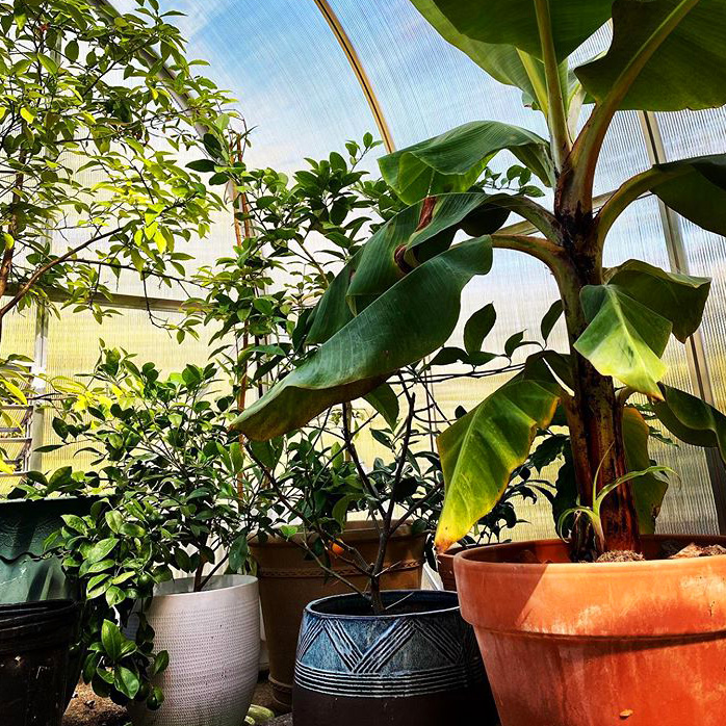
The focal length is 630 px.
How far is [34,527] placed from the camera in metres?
1.46

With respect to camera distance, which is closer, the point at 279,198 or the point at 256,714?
the point at 279,198

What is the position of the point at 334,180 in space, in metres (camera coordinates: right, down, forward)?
(-0.06, -0.37, 1.26)

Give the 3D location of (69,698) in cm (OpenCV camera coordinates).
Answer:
(-65, 74, 140)

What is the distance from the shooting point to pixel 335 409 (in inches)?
79.0

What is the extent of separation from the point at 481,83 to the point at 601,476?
5.37 feet

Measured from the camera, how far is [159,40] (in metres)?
1.52

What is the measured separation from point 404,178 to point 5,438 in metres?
1.83

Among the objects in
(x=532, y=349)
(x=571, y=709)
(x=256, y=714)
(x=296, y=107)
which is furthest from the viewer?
(x=296, y=107)

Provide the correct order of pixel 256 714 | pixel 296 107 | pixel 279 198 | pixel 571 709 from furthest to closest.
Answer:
pixel 296 107, pixel 256 714, pixel 279 198, pixel 571 709

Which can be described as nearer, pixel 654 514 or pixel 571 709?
pixel 571 709

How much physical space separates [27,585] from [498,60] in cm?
145

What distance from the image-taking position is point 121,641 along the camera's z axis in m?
1.22

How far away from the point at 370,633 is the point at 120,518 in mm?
612

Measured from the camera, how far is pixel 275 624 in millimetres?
1672

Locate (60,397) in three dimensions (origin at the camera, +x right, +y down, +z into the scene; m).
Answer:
(-0.83, 0.10, 1.75)

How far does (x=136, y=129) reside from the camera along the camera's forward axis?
1.58 meters

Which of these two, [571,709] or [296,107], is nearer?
[571,709]

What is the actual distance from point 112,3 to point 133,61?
371 millimetres

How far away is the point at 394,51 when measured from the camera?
7.35 ft

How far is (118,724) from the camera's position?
157cm

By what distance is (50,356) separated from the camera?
2387 millimetres

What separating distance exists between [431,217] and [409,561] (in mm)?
974
